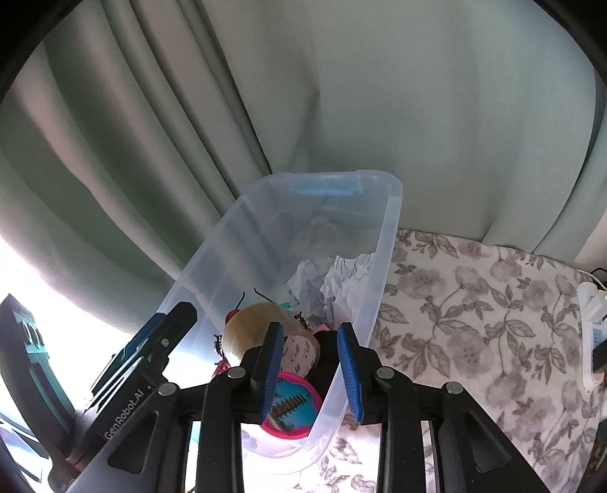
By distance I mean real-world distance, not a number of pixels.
<question>Compute the norm of the vector from point column 181, row 102 to point column 324, row 146. No need to be exact. Spell it out.</question>
<answer>twenty-three centimetres</answer>
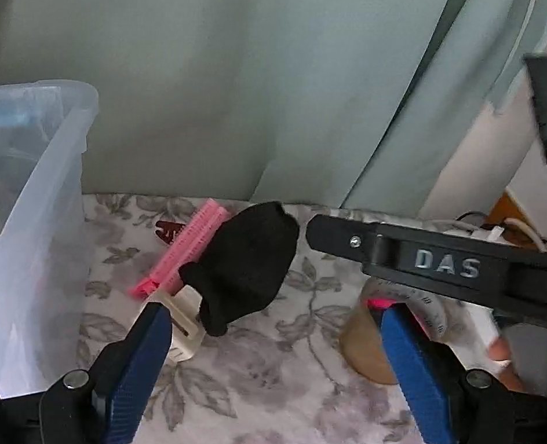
<question>Compute the norm of the vector from point column 193, row 232 to point column 268, row 214. No need to be exact. Spell it out.</question>
<answer>six centimetres</answer>
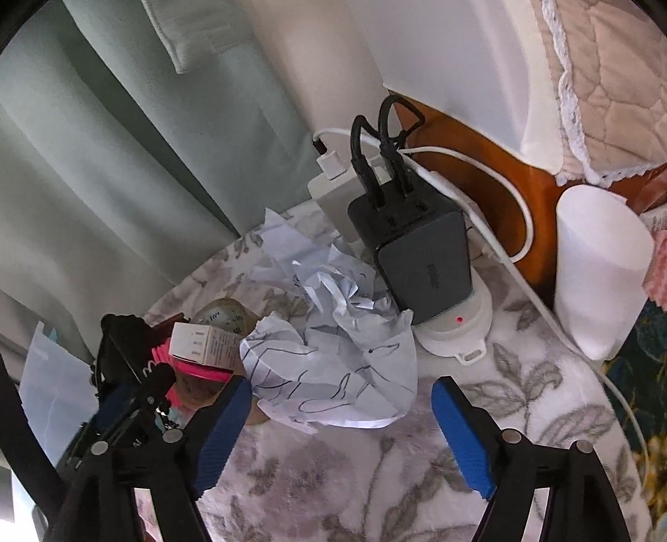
<question>Compute the norm of the vector from point column 568, row 282 to point column 261, row 122. No need to be exact. Spell it out.</question>
<answer>twenty-eight centimetres</answer>
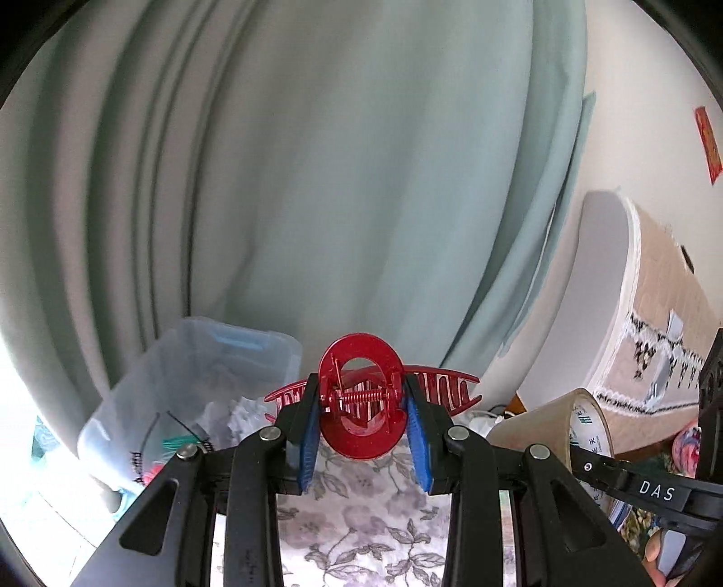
<question>Compute the norm of the vector from point column 257, row 212 to point column 467, row 465. No need to be exact. Spell it out.</question>
<answer>forty-three centimetres</answer>
